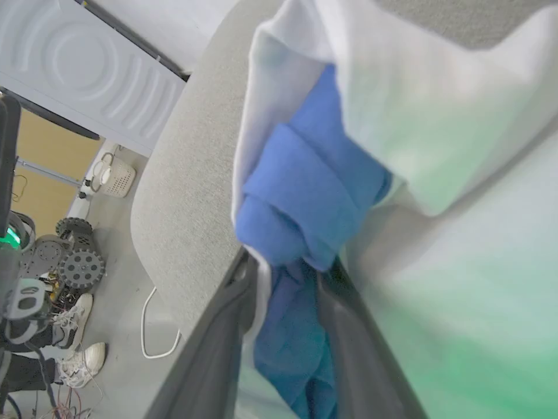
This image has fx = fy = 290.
Operator: distance from camera to the spot at pixel (x=36, y=32), in feet? Format: JSON
Robot: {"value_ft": 3.5}
Operator: Distance, the spot at pixel (x=233, y=27) to the spot at pixel (x=36, y=32), in feet? Format: JSON
Robot: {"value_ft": 3.8}
Operator: Tell me the distance between the camera and the spot at pixel (x=48, y=36). Use feet. Format: JSON
Robot: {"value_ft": 3.6}
Operator: What's the distance from my viewpoint to the spot at pixel (x=175, y=91), in feet? Format: JSON
Robot: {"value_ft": 4.5}
Operator: For this image, determine the depth of the spot at pixel (x=181, y=80). Use feet. Format: JSON
Robot: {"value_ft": 4.5}
Operator: how far away is the spot at pixel (x=176, y=56) from the spot at pixel (x=138, y=81)
Use feet. Format: JSON
Robot: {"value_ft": 0.7}
Operator: How far apart, point to point, are the spot at pixel (x=48, y=36) and the spot at pixel (x=181, y=80), in feet? Format: JSON
Robot: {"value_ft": 1.7}
